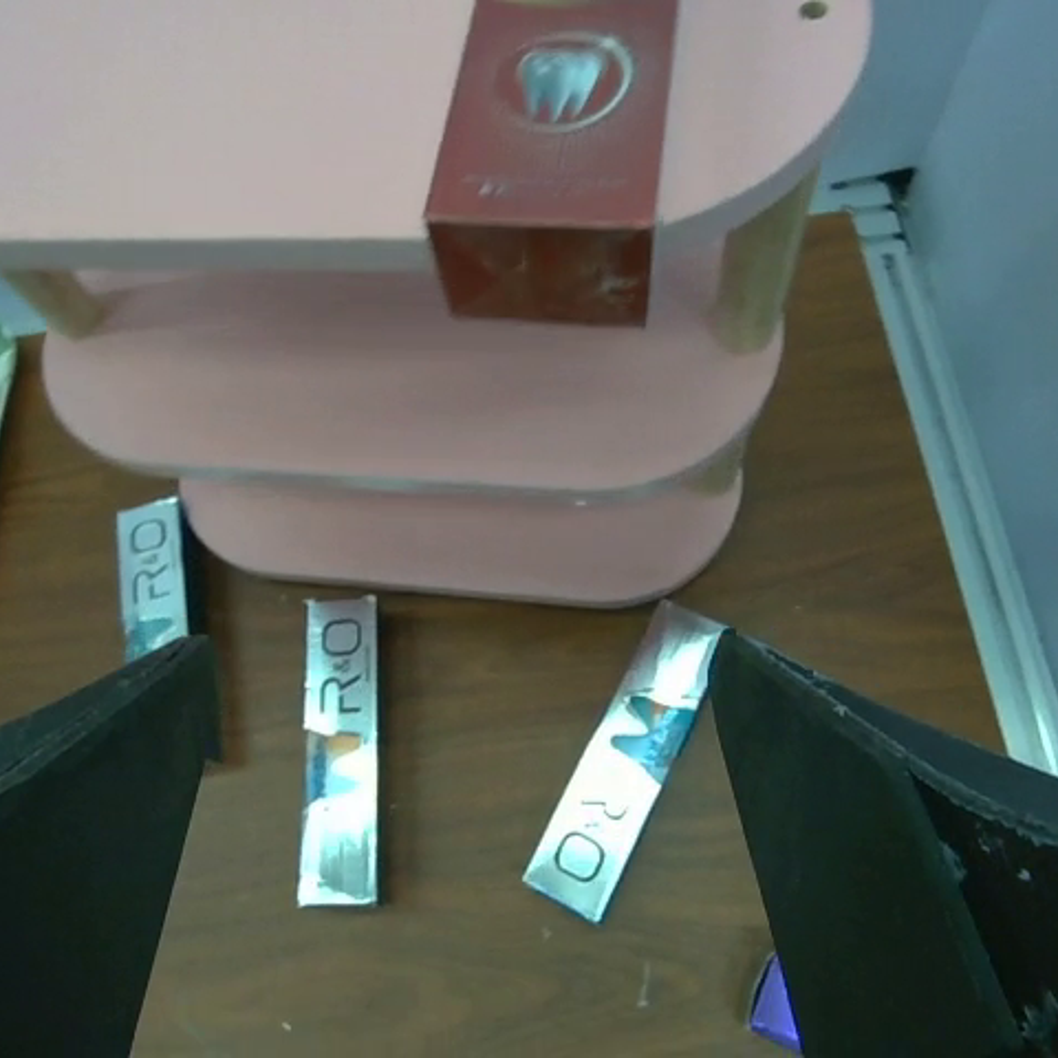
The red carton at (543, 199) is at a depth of 20.4 centimetres.
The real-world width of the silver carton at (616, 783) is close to 4.6 centimetres.
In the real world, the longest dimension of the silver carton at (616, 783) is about 18.3 centimetres.
